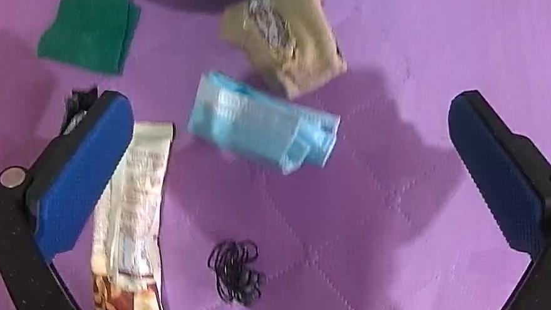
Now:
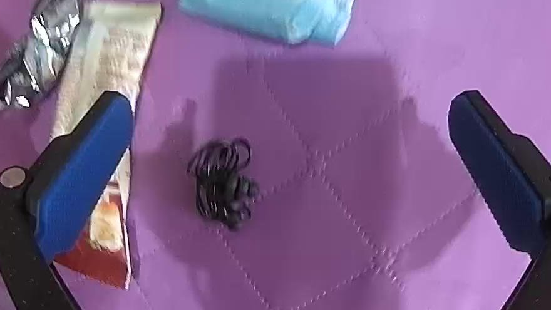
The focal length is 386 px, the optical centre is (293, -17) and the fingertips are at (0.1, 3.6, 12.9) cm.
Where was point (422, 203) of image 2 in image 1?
[399, 280]
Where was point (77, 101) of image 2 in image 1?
[111, 210]
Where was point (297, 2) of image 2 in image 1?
[290, 139]
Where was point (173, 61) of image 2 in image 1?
[188, 176]
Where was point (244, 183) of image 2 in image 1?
[254, 275]
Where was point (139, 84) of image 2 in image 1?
[161, 195]
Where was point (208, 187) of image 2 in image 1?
[225, 277]
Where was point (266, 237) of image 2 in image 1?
out of view
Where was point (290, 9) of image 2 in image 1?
[285, 145]
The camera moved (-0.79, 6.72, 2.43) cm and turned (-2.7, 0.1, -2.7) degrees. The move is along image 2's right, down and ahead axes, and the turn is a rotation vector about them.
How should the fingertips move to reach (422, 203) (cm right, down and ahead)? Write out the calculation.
Same point in image 1: (399, 280)
Lens distortion: too large to triangulate
Depth ≈ 15.5 cm
Right of the camera ≈ 6.2 cm
Down from the camera ≈ 10.5 cm
From the fingertips = (right, down, depth) − fingertips = (6.2, 10.5, 15.5) − (0.1, 3.6, 12.9) = (6.1, 6.9, 2.6) cm
Between the fingers? no
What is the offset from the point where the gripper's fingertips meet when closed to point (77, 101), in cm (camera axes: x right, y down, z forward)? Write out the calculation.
Same point in image 1: (111, 210)
Lens distortion: too large to triangulate
Depth ≈ 17.3 cm
Right of the camera ≈ -11.3 cm
Down from the camera ≈ 6.2 cm
From the fingertips = (right, down, depth) − fingertips = (-11.3, 6.2, 17.3) − (0.1, 3.6, 12.9) = (-11.4, 2.6, 4.4) cm
Between the fingers? no
